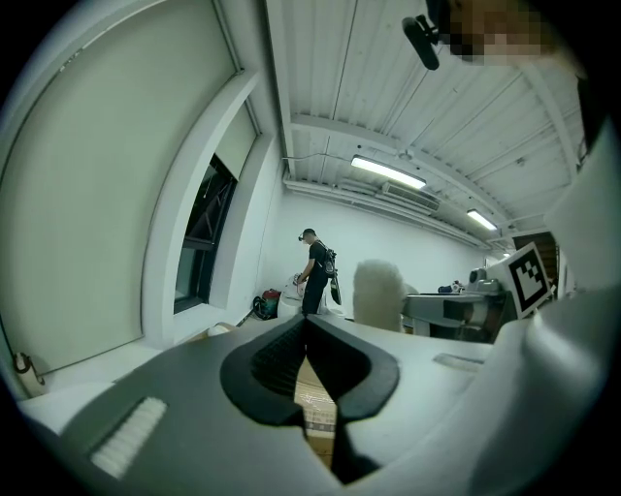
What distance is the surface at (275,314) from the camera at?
Approx. 2542 mm.
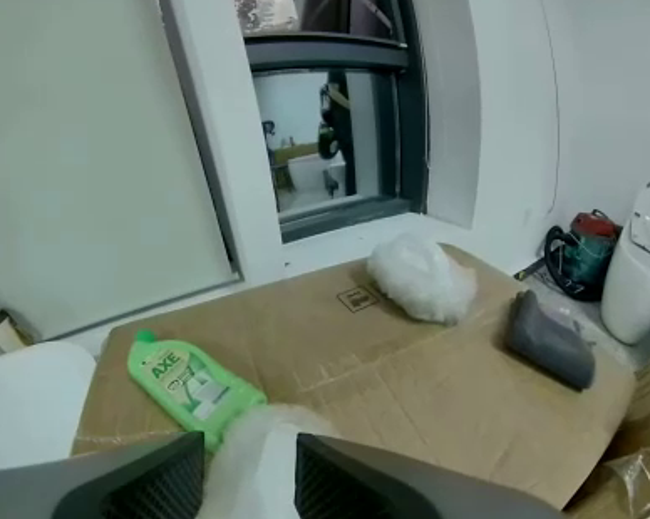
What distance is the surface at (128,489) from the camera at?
Approx. 33 mm.
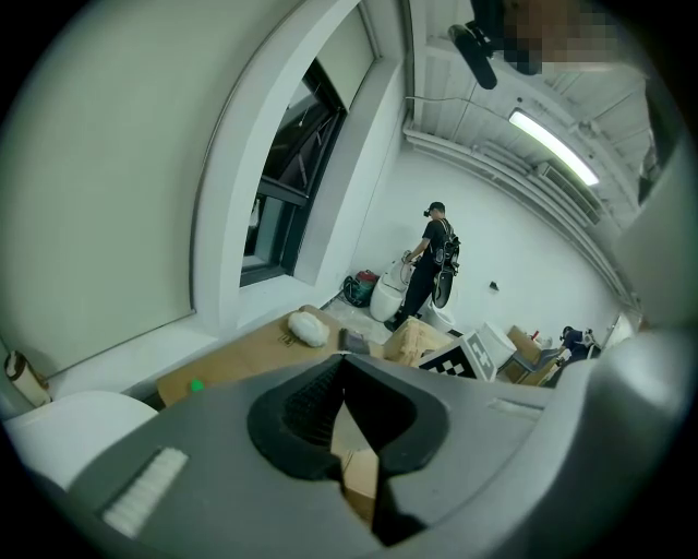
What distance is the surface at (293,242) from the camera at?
Approx. 1328 mm.
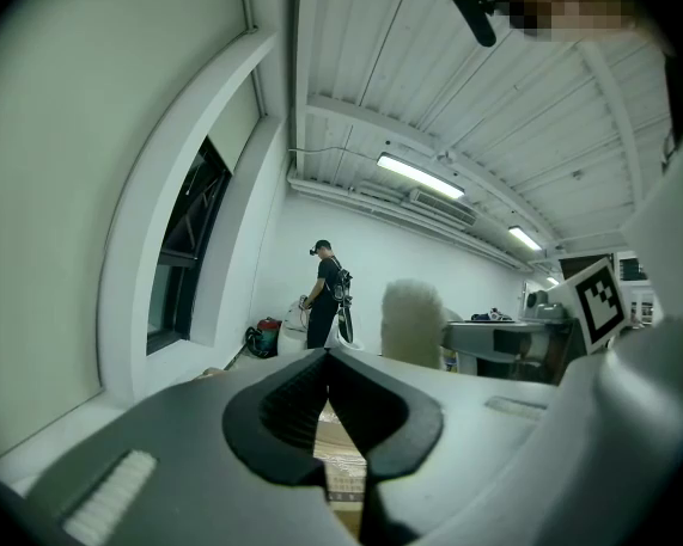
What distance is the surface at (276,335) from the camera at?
Approx. 2502 mm.
